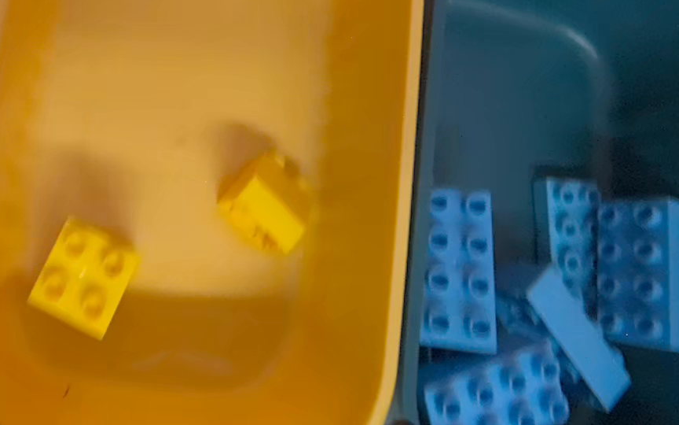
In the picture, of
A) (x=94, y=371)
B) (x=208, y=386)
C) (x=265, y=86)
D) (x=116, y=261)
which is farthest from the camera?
(x=265, y=86)

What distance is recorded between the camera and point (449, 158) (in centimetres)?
30.7

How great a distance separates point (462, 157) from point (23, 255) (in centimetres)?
22.8

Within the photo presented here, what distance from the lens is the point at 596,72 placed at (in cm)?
34.9

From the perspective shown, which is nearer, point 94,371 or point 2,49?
point 2,49

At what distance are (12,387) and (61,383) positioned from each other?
0.092 feet

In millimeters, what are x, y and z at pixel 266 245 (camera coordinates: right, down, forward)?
(-35, 14, 243)

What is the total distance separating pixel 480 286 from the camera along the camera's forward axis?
25.4cm

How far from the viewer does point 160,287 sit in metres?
0.23

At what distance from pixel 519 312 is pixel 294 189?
12.5 cm

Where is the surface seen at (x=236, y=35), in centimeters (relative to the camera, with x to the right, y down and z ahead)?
(-5.2, -8.3, 25.7)

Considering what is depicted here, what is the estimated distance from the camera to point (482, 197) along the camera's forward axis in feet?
0.85

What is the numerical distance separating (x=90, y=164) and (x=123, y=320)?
0.224 feet

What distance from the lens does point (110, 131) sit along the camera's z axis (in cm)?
22.7

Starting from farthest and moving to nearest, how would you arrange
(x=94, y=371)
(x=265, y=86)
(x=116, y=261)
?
1. (x=265, y=86)
2. (x=94, y=371)
3. (x=116, y=261)

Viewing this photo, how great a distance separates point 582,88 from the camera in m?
0.35

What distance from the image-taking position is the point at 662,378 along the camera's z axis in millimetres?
315

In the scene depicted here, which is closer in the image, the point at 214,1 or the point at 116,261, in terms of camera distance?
the point at 116,261

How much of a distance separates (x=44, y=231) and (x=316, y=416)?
0.14 m

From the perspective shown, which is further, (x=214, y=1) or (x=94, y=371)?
(x=214, y=1)

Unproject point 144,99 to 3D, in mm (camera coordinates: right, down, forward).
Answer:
(-92, -50, 235)

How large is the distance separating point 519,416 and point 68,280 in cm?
19.3

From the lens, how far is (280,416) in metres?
0.23
